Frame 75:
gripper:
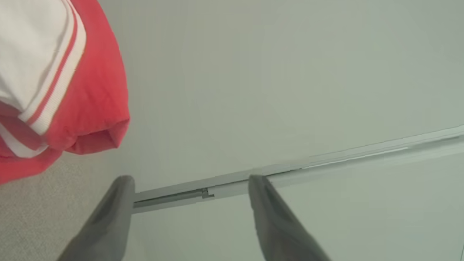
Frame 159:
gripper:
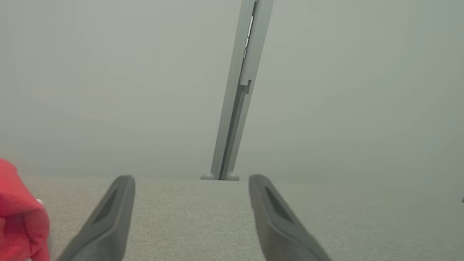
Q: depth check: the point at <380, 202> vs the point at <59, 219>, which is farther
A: The point at <380, 202>
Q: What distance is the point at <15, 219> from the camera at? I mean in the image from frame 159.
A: 0.180 m
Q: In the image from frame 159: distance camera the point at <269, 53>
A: 0.729 m
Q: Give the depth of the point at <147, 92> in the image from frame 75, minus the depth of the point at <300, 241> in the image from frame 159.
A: 0.603 m
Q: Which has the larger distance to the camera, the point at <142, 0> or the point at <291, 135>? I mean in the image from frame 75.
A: The point at <291, 135>
